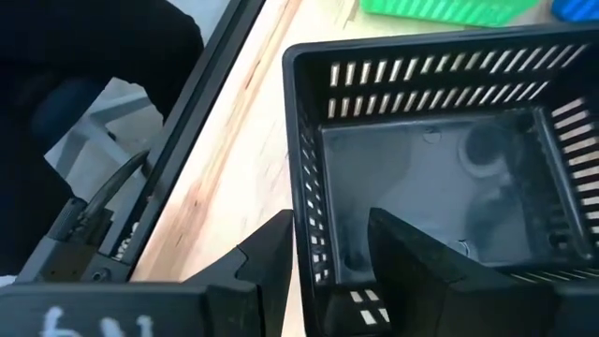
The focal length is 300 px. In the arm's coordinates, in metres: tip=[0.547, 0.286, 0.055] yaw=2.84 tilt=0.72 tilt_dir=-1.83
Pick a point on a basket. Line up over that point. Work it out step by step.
Basket: at (442, 131)
Where the gripper would land: (326, 238)
Error right in the image ≈ 0.073 m
Error up in the image ≈ 0.066 m
Image right, in the arm's axes = (cos(yaw), sin(yaw)) = (cos(2.84), sin(2.84)) = (-0.955, 0.297)
Image up, in the arm's axes = (-sin(yaw), cos(yaw)) = (-0.297, -0.955)
Move = error right × image right + error up × image up = 0.073 × (-0.955, 0.297) + 0.066 × (-0.297, -0.955) = (-0.089, -0.041) m
Target = tip + move = (0.547, 0.286) + (-0.089, -0.041) = (0.458, 0.245) m
Length of the move = √((-0.089)² + (-0.041)²) = 0.098 m
Lined up before moving (within 0.02 m)? 0.098 ≥ 0.02, so no
